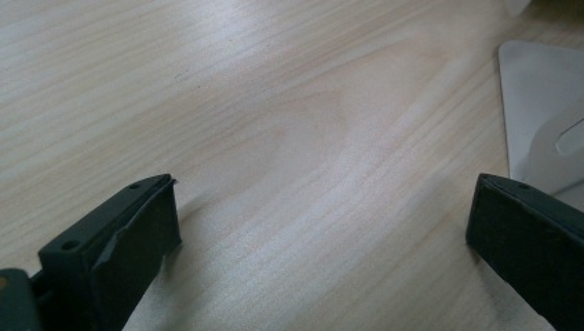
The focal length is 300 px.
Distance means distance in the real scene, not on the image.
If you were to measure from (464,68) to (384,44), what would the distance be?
3.7 centimetres

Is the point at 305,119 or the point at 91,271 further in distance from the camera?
the point at 305,119

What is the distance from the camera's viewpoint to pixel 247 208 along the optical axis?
0.105 metres

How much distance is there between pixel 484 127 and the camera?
0.396ft

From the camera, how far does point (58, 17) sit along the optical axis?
0.487 feet

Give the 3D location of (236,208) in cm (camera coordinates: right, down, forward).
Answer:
(-2.0, 1.5, 10.5)

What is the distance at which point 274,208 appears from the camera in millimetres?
105

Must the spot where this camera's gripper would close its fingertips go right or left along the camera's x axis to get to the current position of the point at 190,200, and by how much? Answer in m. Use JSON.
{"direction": "left", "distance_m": 0.046}

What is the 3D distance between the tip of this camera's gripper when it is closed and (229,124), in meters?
0.043

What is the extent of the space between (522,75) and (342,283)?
0.122 metres

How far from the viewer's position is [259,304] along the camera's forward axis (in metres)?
0.092

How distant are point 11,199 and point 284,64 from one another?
117mm

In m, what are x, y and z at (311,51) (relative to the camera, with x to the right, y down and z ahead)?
(0.009, -0.053, 0.139)

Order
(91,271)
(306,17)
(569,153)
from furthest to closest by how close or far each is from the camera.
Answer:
(306,17) > (569,153) > (91,271)

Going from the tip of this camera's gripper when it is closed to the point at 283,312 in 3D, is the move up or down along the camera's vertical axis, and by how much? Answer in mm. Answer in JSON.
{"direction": "down", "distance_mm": 37}

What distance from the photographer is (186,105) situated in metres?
0.125

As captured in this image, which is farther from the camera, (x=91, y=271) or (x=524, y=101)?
(x=524, y=101)

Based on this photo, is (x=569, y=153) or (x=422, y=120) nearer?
(x=569, y=153)

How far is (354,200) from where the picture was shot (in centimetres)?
10.7

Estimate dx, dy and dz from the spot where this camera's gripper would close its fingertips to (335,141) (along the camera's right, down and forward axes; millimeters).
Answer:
(7, -17, 4)

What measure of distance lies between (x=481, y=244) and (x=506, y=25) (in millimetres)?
124

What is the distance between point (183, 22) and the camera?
0.483ft

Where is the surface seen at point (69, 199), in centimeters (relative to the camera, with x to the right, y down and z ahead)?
(-8.0, 1.2, 10.6)

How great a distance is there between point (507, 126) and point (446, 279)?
69 mm

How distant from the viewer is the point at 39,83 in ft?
0.426

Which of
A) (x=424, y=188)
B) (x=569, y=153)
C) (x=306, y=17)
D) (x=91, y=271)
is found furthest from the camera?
(x=306, y=17)

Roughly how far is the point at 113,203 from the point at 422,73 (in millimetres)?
129
